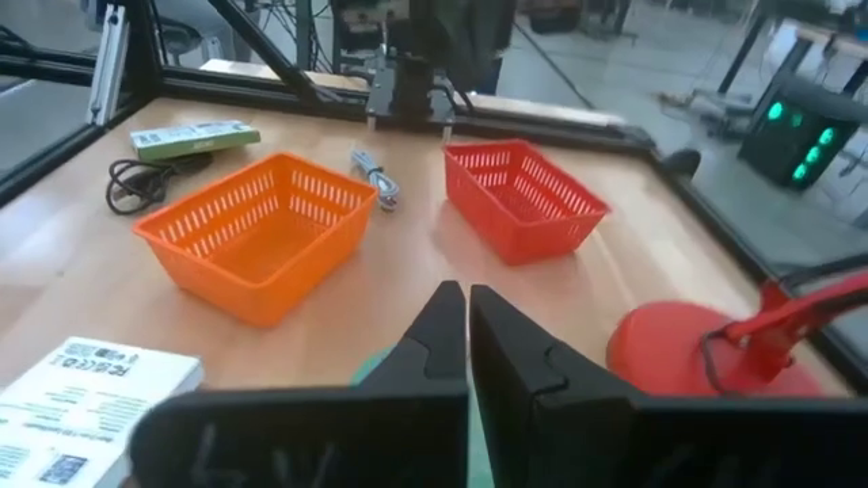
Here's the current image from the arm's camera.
Work out how much the end effector should move sideways and vertically to point at the box @ (76,401).
=> 19.8 centimetres left / 10.4 centimetres down
In gripper-forward terms, how far away is the box @ (76,401) from the tips?
=> 9.0 centimetres
